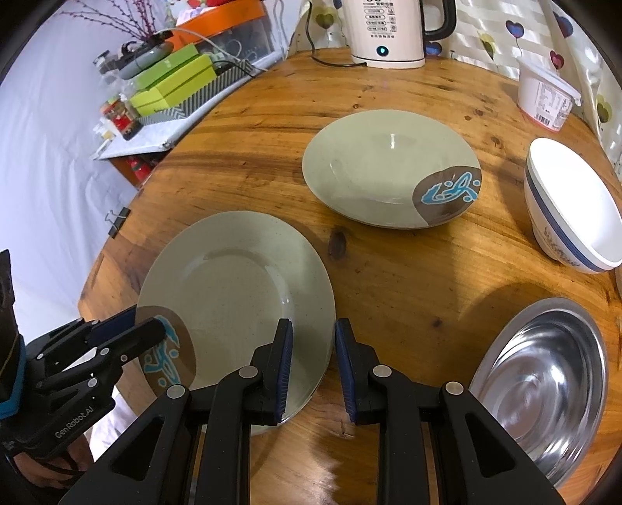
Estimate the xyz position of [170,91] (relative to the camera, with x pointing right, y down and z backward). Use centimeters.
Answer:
(-29.8, -36.6, -34.1)

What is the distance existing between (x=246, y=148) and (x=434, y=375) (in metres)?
0.284

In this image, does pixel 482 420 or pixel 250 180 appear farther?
pixel 250 180

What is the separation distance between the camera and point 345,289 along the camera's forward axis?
0.501 ft

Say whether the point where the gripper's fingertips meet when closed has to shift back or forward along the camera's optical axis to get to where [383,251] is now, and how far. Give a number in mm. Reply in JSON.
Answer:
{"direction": "forward", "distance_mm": 29}

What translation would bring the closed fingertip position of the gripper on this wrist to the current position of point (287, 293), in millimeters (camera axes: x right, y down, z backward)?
(-15, -19, -13)

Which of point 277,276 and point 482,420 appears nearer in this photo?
point 482,420

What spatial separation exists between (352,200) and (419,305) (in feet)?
0.280

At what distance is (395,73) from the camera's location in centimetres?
28.3

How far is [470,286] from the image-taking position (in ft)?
0.433

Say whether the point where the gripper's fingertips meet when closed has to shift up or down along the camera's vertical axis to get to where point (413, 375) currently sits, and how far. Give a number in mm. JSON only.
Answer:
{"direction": "down", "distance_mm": 28}

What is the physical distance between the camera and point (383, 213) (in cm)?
15.1

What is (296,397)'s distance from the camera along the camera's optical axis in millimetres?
111

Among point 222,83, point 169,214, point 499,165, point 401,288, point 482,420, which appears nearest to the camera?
point 482,420

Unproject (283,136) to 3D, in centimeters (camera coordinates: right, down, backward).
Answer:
(-3.1, -14.6, -24.5)

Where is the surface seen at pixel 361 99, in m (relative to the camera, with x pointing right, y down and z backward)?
(0.066, -0.214, -0.252)

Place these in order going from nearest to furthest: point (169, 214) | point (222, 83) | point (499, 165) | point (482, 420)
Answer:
point (482, 420), point (499, 165), point (169, 214), point (222, 83)

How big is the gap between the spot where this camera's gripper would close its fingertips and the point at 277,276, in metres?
0.041

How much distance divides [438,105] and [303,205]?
0.229 meters

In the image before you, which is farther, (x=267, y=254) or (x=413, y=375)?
(x=267, y=254)

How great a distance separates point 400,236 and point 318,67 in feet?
1.332

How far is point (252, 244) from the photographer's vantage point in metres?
0.158

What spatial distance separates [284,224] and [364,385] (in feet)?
0.355

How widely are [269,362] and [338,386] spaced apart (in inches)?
2.54

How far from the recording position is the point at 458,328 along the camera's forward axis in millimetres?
124

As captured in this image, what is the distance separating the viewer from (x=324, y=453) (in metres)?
0.110

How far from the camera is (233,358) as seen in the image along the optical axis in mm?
138
